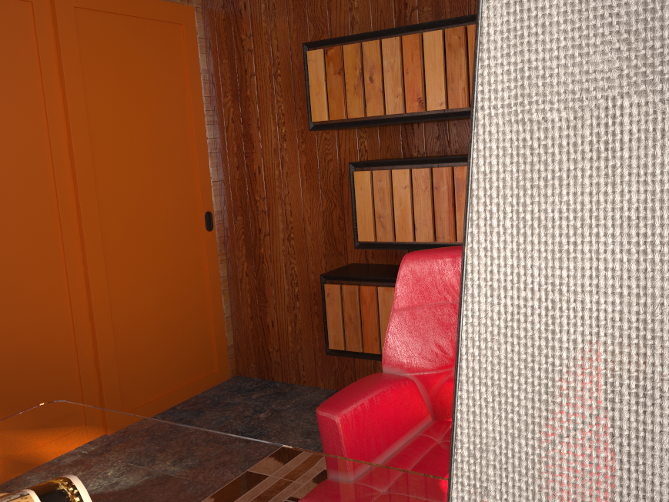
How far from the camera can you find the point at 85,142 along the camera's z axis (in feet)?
10.1

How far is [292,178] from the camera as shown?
356 centimetres

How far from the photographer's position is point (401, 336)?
6.35ft

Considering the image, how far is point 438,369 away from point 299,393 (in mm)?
1812

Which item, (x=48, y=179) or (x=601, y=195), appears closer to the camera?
(x=601, y=195)

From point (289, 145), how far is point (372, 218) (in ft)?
2.60

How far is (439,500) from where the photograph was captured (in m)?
1.22

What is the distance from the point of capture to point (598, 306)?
0.28 meters

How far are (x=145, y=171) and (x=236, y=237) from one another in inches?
26.1

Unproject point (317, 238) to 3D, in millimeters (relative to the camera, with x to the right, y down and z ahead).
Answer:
(-87, -66, 3541)

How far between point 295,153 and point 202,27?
2.93ft

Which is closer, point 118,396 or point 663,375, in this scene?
point 663,375

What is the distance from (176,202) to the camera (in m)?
3.59

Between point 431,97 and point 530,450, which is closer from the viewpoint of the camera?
point 530,450

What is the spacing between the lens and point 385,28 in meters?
3.15

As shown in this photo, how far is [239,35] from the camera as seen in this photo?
3594 millimetres

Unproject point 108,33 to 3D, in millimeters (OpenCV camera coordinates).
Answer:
(-1053, -1016, 3199)

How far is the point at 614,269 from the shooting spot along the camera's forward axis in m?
0.27

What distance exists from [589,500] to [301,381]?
3.53m

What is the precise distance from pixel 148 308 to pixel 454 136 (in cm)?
172

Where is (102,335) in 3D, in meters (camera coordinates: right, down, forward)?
(-1.07, 0.39, 3.19)

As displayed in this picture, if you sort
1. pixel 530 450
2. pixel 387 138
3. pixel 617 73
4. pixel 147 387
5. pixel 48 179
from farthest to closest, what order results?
pixel 147 387
pixel 387 138
pixel 48 179
pixel 530 450
pixel 617 73

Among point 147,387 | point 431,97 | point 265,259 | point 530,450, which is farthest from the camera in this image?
point 265,259
